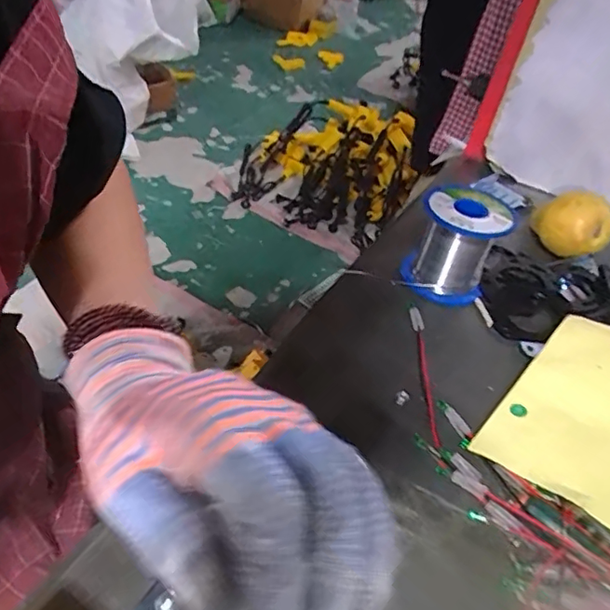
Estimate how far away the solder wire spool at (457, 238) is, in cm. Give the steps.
Endpoints: (479, 190), (425, 298)
Actual size ≈ 9.2 cm
Size in the image = √((479 − 425)² + (298 − 190)²) = 121 px
Focal length ≈ 550 px
Depth = focal length × actual size / size in the image = 550 × 9.2 / 121 = 41.8 cm
